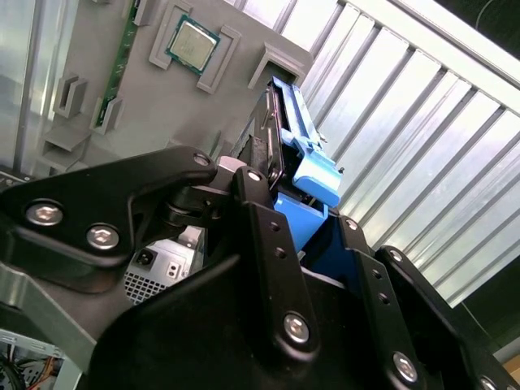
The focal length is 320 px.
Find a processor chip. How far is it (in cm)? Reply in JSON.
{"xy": [192, 46], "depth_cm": 28.2}
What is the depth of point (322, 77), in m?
0.315
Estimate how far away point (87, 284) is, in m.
0.064
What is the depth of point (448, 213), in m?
0.392
